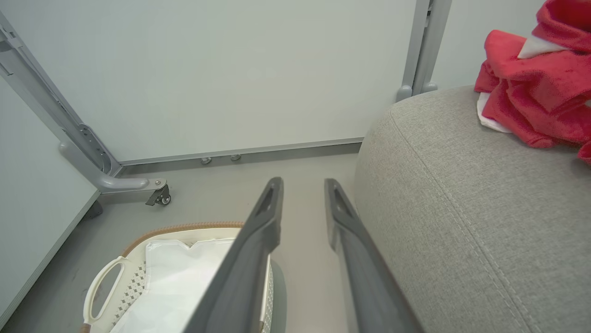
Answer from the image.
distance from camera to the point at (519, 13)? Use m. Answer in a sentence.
Relative to the camera, the point at (519, 13) sits at a depth of 0.476 m.
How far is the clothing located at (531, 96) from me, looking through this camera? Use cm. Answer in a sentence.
The clothing located at (531, 96) lies at roughly 20.7 cm from the camera.
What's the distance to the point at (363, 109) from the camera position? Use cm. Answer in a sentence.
The distance between the lens and the point at (363, 109) is 64.6 cm.
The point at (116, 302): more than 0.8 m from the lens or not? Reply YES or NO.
NO
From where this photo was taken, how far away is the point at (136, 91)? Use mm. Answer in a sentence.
The z-distance from the camera to the point at (136, 91) is 603 mm.
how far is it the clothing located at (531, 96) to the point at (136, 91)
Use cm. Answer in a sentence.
The distance from the clothing located at (531, 96) to the point at (136, 91) is 78.1 cm.
